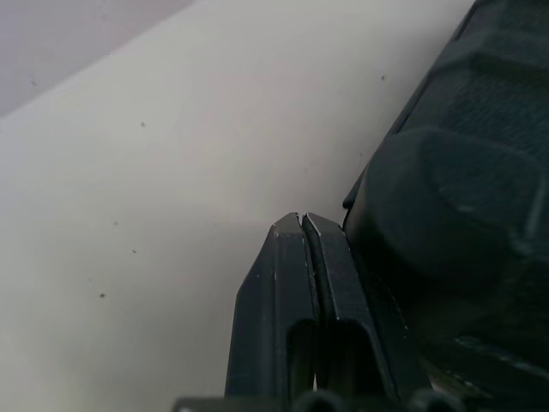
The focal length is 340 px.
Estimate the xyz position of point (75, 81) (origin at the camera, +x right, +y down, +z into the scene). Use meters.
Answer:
(-0.118, -0.076, 0.199)

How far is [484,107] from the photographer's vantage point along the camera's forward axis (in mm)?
81

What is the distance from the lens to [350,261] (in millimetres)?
68

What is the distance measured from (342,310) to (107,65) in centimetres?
21.5

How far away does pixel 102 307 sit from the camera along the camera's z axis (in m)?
0.112

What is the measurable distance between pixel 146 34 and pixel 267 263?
221 millimetres

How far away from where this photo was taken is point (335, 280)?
2.52 inches

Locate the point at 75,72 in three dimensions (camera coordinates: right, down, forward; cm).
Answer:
(-12.2, -8.4, 20.5)

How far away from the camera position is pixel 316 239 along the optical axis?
73 mm

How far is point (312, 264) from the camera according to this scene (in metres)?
0.069

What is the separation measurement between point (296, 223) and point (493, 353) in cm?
5.1

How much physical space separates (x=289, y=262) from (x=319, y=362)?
0.77 inches

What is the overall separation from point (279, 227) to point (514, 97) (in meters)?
0.067

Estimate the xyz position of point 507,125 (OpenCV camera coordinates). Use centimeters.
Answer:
(5.3, -1.9, 7.6)

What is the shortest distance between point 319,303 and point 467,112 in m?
0.058

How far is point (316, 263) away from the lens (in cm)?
6.8

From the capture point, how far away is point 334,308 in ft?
0.196

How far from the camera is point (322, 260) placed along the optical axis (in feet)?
0.222
